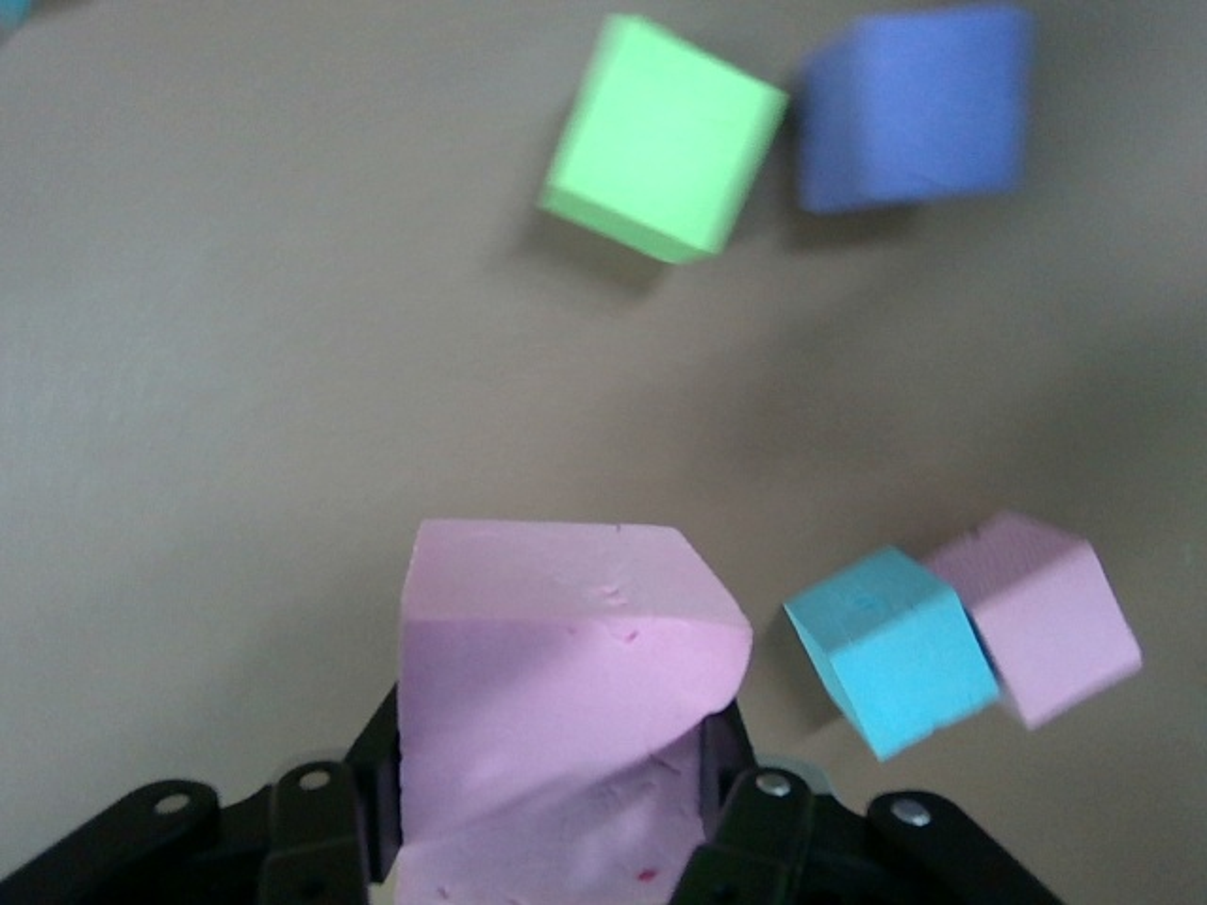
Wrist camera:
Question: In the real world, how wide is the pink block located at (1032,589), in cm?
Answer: 6.0 cm

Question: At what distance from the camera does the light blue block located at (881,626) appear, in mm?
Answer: 310 mm

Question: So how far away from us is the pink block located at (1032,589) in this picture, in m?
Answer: 0.314 m

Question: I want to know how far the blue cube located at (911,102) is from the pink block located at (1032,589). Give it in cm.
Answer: 20.6 cm

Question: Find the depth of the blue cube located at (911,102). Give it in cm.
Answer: 25.9 cm

